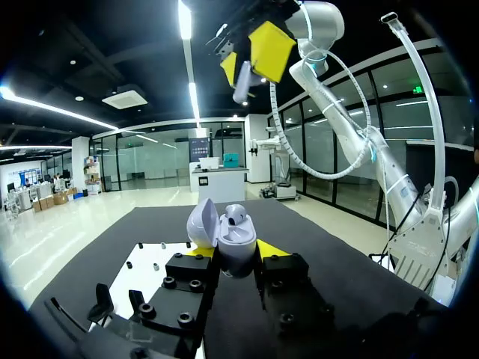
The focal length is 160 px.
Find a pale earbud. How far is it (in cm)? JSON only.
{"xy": [235, 211], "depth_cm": 11.7}
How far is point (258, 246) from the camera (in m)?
0.113
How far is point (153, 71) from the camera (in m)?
2.204
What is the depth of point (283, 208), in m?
0.606
